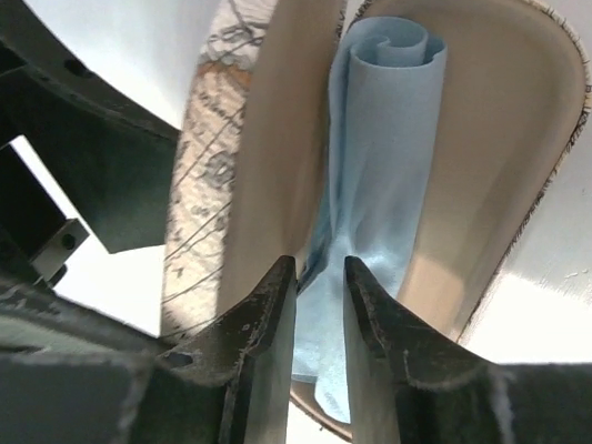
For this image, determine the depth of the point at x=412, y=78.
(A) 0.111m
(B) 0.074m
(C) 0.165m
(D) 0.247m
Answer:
A
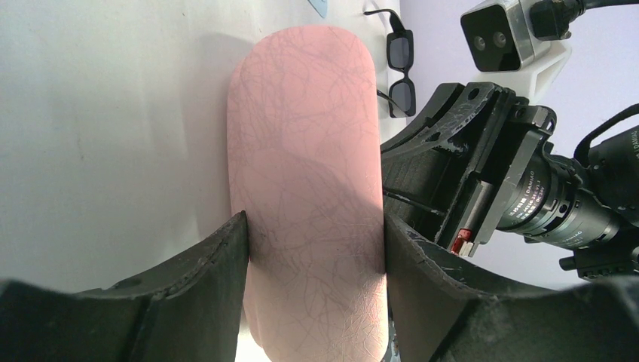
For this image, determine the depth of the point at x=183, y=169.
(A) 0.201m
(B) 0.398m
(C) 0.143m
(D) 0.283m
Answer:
C
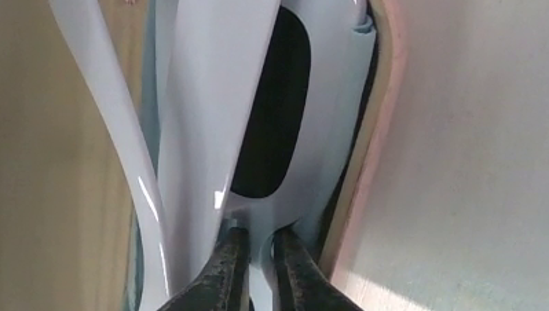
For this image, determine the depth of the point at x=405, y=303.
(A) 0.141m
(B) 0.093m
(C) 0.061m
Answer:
A
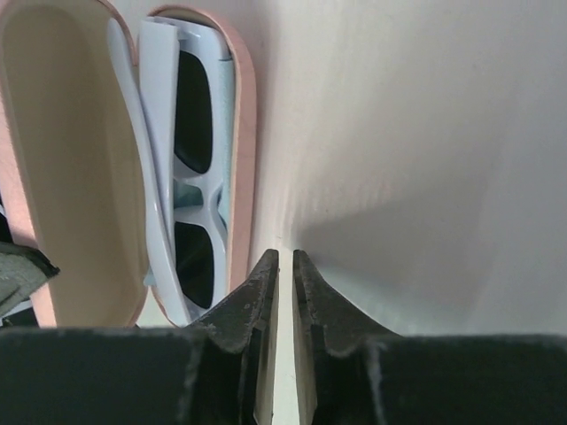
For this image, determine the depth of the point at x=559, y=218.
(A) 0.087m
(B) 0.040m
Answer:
A
